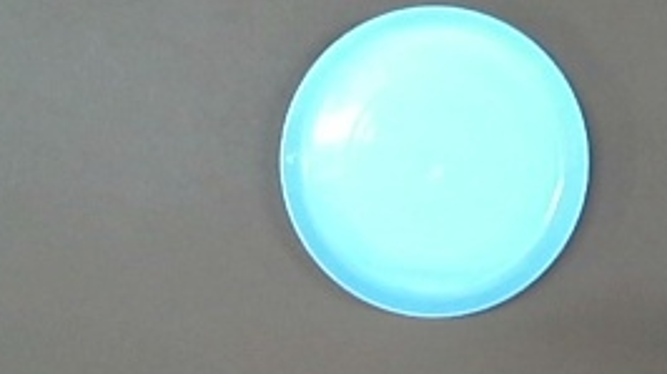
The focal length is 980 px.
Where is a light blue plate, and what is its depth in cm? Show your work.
Pixel: (435, 141)
Edges: (435, 8), (435, 317)
Size in the image = 317 - 8 = 309 px
Actual size: about 18.4 cm
Depth = focal length * actual size / size in the image = 980 * 18.4 / 309 = 58.4 cm
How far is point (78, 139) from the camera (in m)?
0.595
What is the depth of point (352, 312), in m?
0.608
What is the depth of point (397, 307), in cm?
59.0
